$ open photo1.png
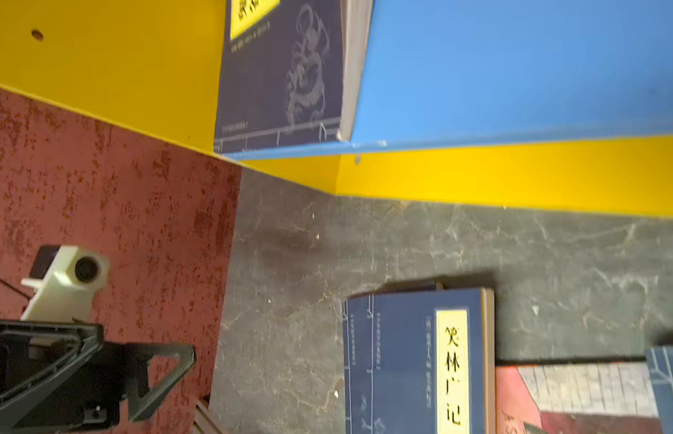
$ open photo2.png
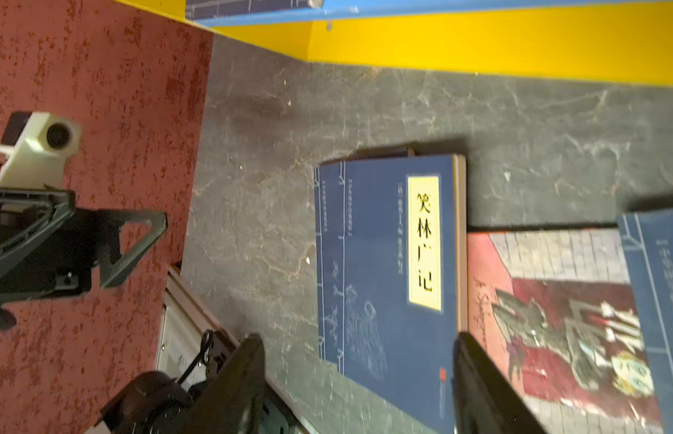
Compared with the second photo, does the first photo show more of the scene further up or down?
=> up
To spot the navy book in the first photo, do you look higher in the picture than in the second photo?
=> no
